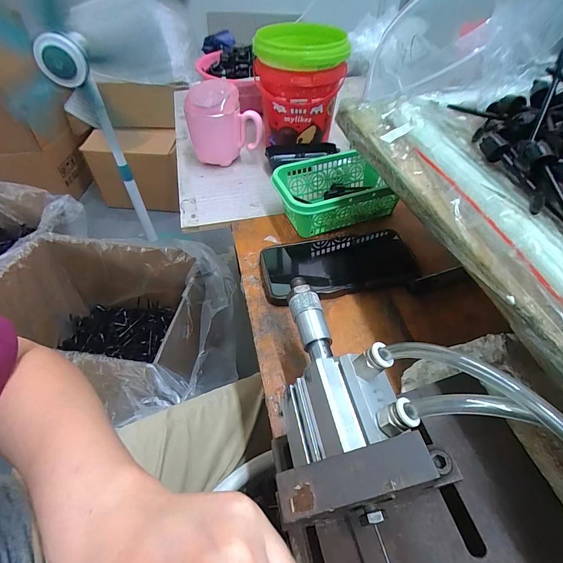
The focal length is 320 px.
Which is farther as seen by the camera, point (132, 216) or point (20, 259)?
point (132, 216)

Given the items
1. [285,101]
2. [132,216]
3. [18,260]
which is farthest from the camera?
[132,216]

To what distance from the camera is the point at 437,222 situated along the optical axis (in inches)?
8.16

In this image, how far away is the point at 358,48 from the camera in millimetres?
717

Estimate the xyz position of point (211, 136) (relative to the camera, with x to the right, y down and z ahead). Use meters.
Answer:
(-0.104, -0.215, 0.479)

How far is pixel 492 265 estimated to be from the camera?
17.6 centimetres

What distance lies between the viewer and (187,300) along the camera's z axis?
67.5 centimetres

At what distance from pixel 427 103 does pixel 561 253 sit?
0.644 ft

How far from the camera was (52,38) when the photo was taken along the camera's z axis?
0.752 meters

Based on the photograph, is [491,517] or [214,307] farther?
[214,307]

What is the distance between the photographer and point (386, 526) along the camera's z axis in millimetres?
183

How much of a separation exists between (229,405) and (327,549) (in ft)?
0.869

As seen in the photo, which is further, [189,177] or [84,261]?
[84,261]

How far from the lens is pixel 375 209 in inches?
15.74

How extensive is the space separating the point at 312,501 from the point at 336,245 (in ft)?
1.023

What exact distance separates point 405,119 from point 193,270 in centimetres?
54.1

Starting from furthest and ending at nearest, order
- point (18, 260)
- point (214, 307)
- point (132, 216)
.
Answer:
point (132, 216) > point (18, 260) > point (214, 307)

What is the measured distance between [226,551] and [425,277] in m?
0.295

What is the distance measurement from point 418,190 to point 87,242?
0.821m

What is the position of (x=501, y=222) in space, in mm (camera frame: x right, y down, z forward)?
(123, -33, 181)

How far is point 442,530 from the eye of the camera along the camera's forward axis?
17.6 centimetres

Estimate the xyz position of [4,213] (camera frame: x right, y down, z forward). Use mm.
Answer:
(-907, -224, 1057)

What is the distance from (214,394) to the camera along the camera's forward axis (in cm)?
44.9
